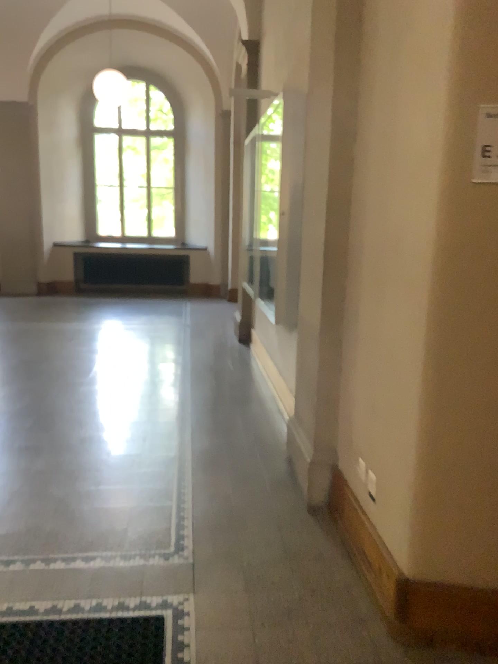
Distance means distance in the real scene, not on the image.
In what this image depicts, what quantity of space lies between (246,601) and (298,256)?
6.20ft

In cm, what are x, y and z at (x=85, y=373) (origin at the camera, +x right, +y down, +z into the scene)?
(-144, 43, 494)

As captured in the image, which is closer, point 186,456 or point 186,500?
point 186,500

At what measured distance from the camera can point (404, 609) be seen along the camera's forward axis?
192cm

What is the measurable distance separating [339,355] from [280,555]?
0.94 metres

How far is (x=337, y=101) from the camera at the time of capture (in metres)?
2.54

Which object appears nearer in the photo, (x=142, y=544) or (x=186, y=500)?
(x=142, y=544)

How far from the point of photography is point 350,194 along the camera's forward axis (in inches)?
98.3

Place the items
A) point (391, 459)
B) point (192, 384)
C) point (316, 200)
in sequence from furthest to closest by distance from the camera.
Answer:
point (192, 384) → point (316, 200) → point (391, 459)

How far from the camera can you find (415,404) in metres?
1.84

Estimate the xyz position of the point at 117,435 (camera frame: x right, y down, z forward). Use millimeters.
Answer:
(-840, 711, 3570)

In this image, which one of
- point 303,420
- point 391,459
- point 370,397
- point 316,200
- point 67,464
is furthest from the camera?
point 67,464

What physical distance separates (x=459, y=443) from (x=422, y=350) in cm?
33

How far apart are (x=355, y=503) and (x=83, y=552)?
3.85ft

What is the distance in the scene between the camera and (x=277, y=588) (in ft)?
7.03

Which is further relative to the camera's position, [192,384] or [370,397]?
[192,384]

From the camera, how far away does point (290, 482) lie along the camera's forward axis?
3037 millimetres

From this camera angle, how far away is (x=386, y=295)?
2.12m

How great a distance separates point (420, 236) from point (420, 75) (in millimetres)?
514

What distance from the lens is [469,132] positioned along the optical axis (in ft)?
5.31

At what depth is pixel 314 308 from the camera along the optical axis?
273cm

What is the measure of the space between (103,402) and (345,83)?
2.83 metres

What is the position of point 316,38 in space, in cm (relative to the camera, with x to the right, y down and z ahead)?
(32, -135, 264)
